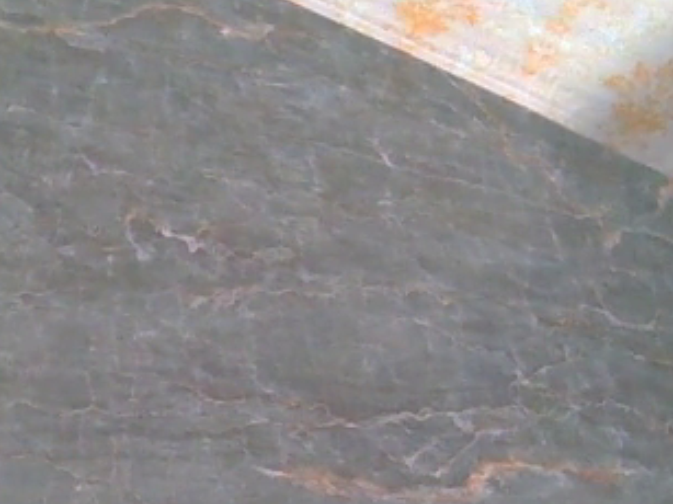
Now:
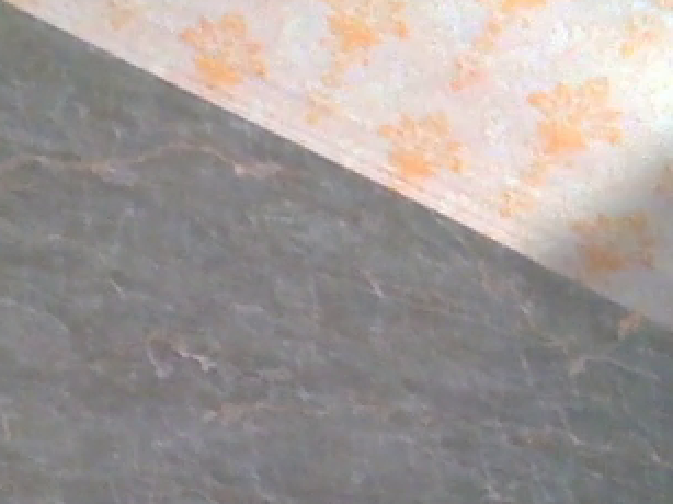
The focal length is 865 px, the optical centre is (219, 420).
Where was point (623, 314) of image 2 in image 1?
[663, 181]
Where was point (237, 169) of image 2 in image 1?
[224, 31]
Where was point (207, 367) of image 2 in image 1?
[194, 248]
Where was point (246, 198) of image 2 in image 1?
[235, 62]
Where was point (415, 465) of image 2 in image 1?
[434, 351]
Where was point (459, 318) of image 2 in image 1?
[479, 189]
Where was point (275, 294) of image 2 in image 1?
[270, 167]
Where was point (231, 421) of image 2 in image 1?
[223, 307]
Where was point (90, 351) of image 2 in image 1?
[60, 234]
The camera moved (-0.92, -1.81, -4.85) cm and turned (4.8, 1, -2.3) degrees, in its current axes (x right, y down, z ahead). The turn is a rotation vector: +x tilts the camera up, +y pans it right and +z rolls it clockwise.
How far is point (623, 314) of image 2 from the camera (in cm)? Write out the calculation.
In image 1: (663, 181)
Lens distortion: small
With the camera's turn undone = (663, 181) rotated by (-4.8, -1, 2.3) degrees = (644, 276)
Parallax in y = 276 - 314 = -38 px
Pixels from centre = 276 - 420 = -144 px
Depth = (focal length × move down - pixels from centre × move ahead) / parallax = (865 × (-1.81) - (-144) × (-4.85)) / (-38) = (-1565.65 - 698.4) / (-38) = -2264.05 / (-38) = 59.6 cm
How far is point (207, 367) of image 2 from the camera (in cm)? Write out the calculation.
In image 1: (194, 248)
Lens distortion: small
With the camera's turn undone = (194, 248) rotated by (-4.8, -1, 2.3) degrees = (185, 321)
Parallax in y = 321 - 367 = -46 px
Pixels from centre = 321 - 420 = -99 px
Depth = (focal length × move down - pixels from centre × move ahead) / parallax = (865 × (-1.81) - (-99) × (-4.85)) / (-46) = (-1565.65 - 480.15) / (-46) = -2045.8 / (-46) = 44.5 cm
